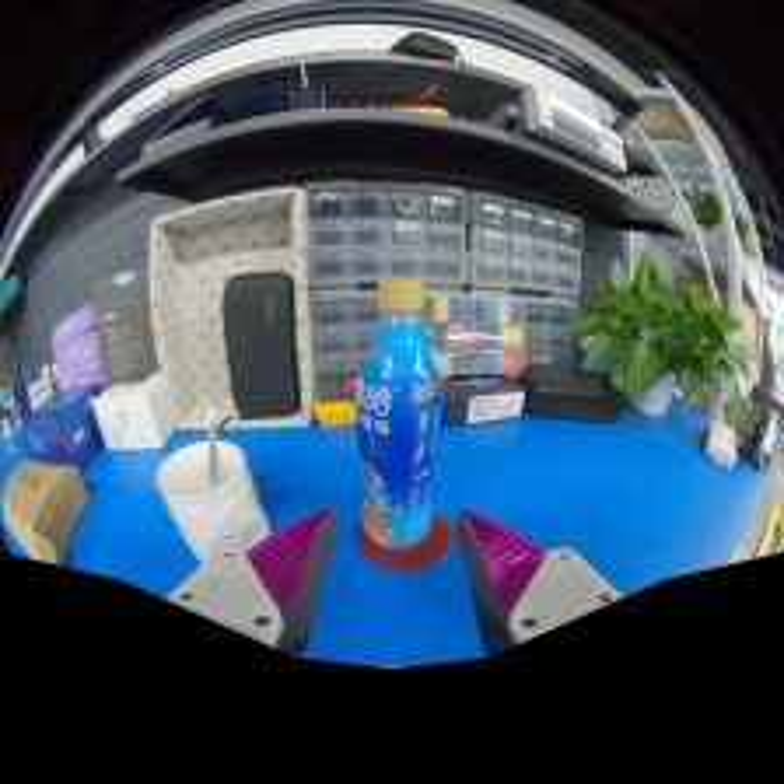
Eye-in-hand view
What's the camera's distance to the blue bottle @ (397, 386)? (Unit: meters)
About 0.183 meters from the camera.
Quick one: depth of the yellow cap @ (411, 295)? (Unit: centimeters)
Maybe 17.6 centimeters.
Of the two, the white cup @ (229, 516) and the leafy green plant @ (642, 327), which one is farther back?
Looks like the leafy green plant.
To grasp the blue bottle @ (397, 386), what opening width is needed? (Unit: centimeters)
That'd be about 5.3 centimeters.
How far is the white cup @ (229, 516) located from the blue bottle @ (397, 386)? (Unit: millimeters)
I get 157 millimeters.
